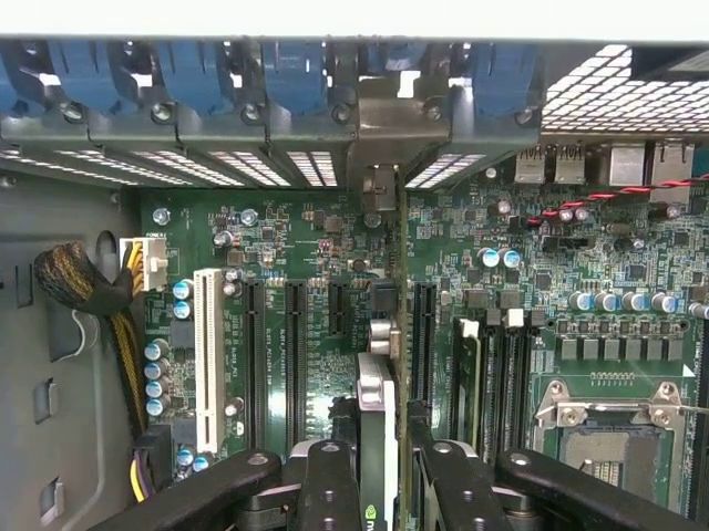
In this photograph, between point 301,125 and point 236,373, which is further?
point 236,373

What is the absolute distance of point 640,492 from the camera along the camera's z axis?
219mm

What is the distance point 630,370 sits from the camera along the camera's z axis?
0.706ft

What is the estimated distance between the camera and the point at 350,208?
20.8cm

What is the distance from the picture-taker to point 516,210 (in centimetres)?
20.9

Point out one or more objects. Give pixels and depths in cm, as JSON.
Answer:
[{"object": "gpu", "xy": [376, 444], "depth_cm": 13.0}, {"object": "motherboard", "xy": [332, 278], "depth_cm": 21.1}]

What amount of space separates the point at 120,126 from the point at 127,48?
0.055 feet

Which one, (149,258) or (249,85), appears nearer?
(249,85)

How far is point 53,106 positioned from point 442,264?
0.532 ft

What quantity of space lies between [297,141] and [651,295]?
0.199m

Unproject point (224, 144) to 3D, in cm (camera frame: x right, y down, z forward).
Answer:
(-3.1, -3.0, 10.4)

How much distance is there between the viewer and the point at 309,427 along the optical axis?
8.51 inches

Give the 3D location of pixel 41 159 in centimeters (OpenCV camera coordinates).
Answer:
(-8.7, -3.1, 12.0)

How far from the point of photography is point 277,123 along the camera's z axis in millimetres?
99

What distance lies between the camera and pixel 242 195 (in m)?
0.207

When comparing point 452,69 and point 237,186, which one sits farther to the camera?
point 237,186

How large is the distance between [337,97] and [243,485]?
0.284ft

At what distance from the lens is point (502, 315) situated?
205mm
